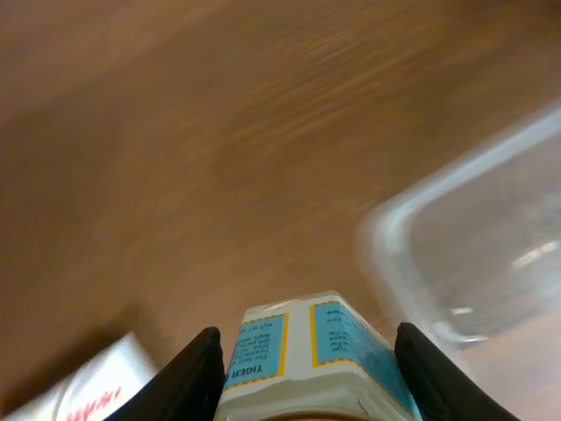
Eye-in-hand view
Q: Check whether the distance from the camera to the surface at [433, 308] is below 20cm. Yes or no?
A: no
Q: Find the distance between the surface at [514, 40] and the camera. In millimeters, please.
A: ~238mm
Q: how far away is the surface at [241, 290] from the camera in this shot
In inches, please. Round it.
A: ~11in
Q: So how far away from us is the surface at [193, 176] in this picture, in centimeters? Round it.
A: ~27cm
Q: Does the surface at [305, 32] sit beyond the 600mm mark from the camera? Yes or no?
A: no
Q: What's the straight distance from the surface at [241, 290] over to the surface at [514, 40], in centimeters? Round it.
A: ~25cm
